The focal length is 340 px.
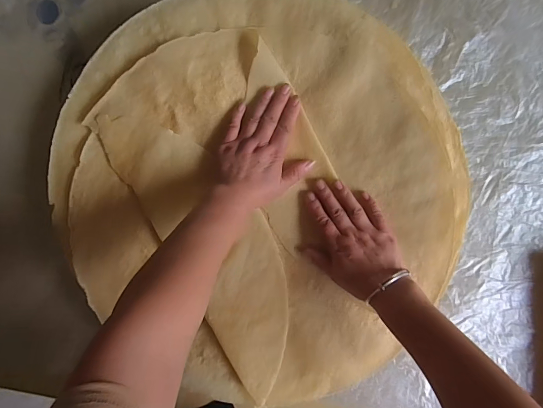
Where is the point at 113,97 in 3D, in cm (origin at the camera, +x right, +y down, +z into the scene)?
(-21.6, -14.6, 45.7)

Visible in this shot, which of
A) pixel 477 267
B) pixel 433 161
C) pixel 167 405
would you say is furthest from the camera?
pixel 477 267

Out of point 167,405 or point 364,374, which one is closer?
point 167,405

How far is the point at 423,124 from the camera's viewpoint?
445mm

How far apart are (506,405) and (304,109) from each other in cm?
38.5

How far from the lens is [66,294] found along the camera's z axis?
577 millimetres

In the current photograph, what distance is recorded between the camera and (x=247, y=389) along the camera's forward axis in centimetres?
47.7

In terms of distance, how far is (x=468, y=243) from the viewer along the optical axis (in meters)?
0.50

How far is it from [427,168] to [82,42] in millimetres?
539

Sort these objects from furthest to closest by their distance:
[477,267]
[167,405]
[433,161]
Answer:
[477,267] → [433,161] → [167,405]

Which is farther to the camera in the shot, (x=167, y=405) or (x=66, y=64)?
(x=66, y=64)

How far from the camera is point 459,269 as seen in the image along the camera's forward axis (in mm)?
504

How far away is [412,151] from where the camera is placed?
45.2 centimetres

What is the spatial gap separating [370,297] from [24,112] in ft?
1.93

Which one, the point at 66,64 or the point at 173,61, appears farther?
the point at 66,64

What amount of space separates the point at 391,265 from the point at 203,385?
1.053 feet

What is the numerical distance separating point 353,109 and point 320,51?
90mm

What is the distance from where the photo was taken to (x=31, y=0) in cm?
51.6

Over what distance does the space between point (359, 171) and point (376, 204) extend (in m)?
0.05

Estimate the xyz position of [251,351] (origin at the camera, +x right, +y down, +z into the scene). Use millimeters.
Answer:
(-27, 202, 471)

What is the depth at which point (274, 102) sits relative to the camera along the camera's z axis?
0.46m

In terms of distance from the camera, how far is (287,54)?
0.46m

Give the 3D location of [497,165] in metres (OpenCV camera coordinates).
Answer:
(0.328, -0.056, 0.492)
